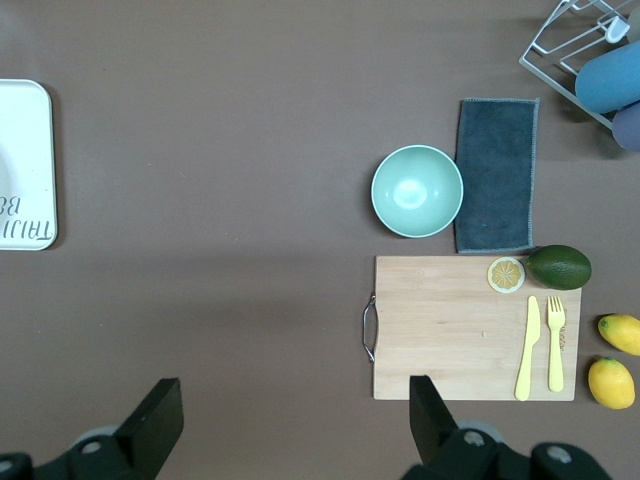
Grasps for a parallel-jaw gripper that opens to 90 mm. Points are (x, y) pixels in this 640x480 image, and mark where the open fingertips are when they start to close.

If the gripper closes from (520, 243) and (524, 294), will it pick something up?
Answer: No

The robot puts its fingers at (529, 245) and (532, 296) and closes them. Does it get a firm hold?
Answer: No

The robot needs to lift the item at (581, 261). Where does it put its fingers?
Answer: [[545, 293], [563, 238]]

